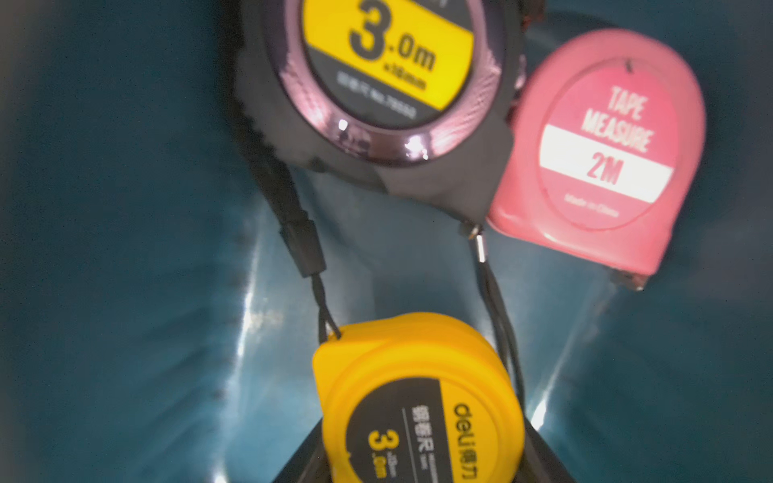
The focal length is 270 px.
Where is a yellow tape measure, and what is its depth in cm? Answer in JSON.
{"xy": [390, 51], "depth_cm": 5.7}
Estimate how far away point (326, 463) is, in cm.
6.8
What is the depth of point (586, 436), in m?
0.108
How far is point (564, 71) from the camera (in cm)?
6.8
